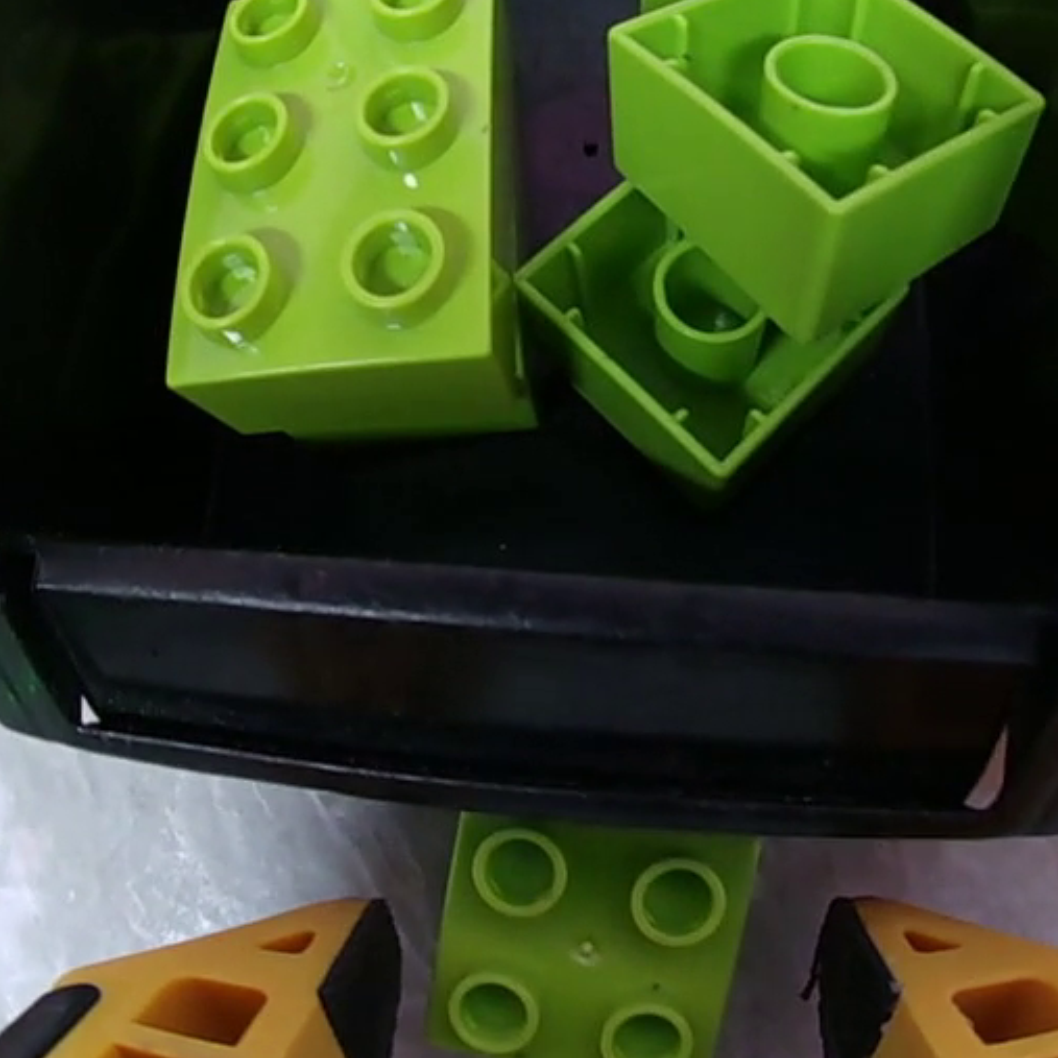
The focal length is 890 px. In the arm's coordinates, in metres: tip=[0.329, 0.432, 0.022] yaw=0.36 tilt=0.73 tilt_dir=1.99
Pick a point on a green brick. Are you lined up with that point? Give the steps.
Green brick: pixel (587, 942)
Going straight down, the gripper lands at: (620, 943)
Error right in the image ≈ -0.002 m
Error up in the image ≈ 0.002 m
Image right, in the arm's axes = (cos(yaw), sin(yaw)) = (cos(0.36), sin(0.36)) = (0.936, 0.352)
Image up, in the arm's axes = (-sin(yaw), cos(yaw)) = (-0.352, 0.936)
Move = error right × image right + error up × image up = -0.002 × (0.936, 0.352) + 0.002 × (-0.352, 0.936) = (-0.003, 0.001) m
Goal = tip + move = (0.329, 0.432) + (-0.003, 0.001) = (0.326, 0.433) m
Length of the move = √((-0.003)² + 0.001²) = 0.003 m
Lined up (within 0.02 m)? 0.003 < 0.02, so yes
